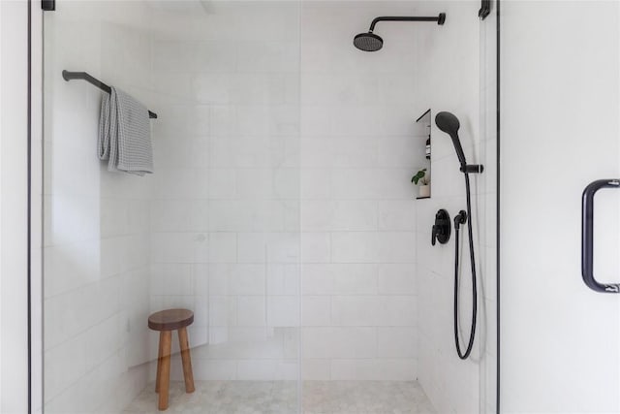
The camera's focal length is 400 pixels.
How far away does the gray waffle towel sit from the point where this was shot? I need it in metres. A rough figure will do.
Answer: About 1.7 m.
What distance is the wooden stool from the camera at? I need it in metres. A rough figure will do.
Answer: About 1.7 m.
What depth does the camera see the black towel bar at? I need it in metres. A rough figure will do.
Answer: About 1.7 m.
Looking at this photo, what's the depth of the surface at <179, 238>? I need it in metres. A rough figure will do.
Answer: About 1.7 m.
